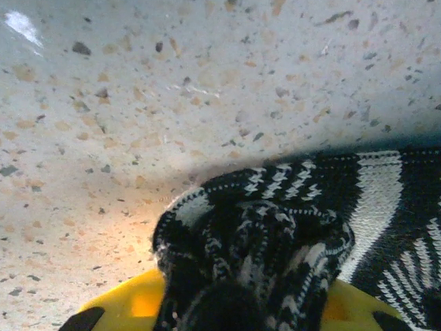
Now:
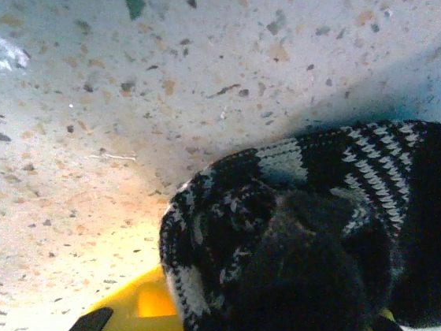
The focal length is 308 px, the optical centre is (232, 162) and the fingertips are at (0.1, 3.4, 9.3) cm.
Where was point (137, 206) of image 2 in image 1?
[206, 158]
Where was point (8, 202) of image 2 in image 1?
[70, 136]
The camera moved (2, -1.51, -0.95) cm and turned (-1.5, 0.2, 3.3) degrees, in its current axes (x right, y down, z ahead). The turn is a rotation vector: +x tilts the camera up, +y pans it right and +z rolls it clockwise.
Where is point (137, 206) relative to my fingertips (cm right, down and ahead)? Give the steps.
In image 1: (206, 158)
Lens distortion: small
With the camera's turn undone = (206, 158) rotated by (1.5, -0.2, -3.3) degrees = (204, 151)
Shift in x = 204 - 137 = 67 px
Pixels from centre = 204 - 232 = -28 px
Depth = (focal length * move right - pixels from centre * move ahead) / shift = (308 * 2 - (-28) * (-0.95)) / 67 = (616 - 26.6) / 67 = 589.4 / 67 = 8.8 cm
Right of the camera = (x - centre x) * depth / focal length = (137 - 232) * 8.8 / 308 = -2.7 cm
Down from the camera = (y - centre y) * depth / focal length = (206 - 162) * 8.8 / 308 = 1.3 cm
From the fingertips = (right, down, depth) - fingertips = (-2.7, 1.3, 8.8) - (0.1, 3.4, 9.3) = (-2.8, -2.1, -0.5) cm
Between the fingers? no
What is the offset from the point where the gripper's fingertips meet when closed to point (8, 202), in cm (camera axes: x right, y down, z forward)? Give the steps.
In image 1: (70, 136)
Lens distortion: small
With the camera's turn undone = (70, 136) rotated by (1.5, -0.2, -3.3) degrees = (67, 137)
Shift in y = 137 - 202 = -65 px
Pixels from centre = 137 - 162 = -25 px
Depth = (focal length * move down - pixels from centre * move ahead) / shift = (308 * (-1.51) - (-25) * (-0.95)) / (-65) = (-465.08 - 23.75) / (-65) = -488.83 / (-65) = 7.5 cm
Right of the camera = (x - centre x) * depth / focal length = (8 - 232) * 7.5 / 308 = -5.5 cm
Down from the camera = (y - centre y) * depth / focal length = (202 - 162) * 7.5 / 308 = 1.0 cm
From the fingertips = (right, down, depth) - fingertips = (-5.5, 1.0, 7.5) - (0.1, 3.4, 9.3) = (-5.6, -2.4, -1.8) cm
Between the fingers? no
